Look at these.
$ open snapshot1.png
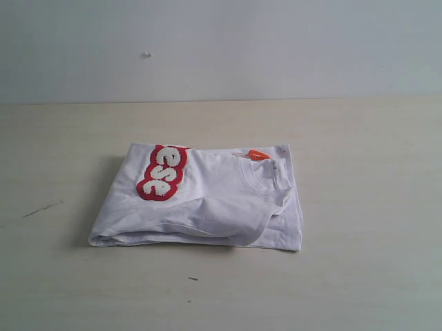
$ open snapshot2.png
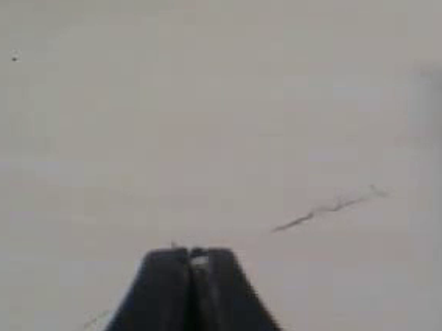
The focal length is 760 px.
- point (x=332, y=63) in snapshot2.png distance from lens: 508 mm
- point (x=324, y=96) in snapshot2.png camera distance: 476 mm
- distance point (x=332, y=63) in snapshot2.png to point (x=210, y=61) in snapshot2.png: 81 mm
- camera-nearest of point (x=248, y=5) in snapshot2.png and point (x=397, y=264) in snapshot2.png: point (x=397, y=264) in snapshot2.png
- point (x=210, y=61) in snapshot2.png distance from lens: 515 mm
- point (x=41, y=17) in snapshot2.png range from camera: 569 mm
